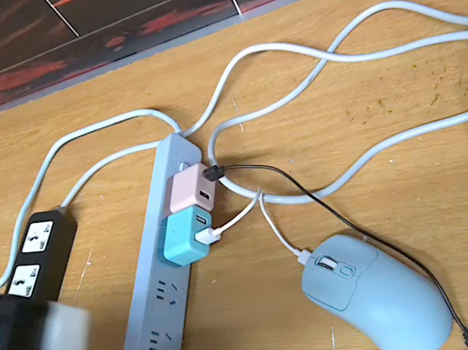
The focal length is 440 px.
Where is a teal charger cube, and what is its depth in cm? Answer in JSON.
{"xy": [183, 250], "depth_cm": 37.2}
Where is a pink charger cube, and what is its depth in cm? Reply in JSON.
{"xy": [191, 187], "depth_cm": 39.3}
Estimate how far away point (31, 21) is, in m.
0.605
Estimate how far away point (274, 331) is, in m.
0.369
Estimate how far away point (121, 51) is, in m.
0.648
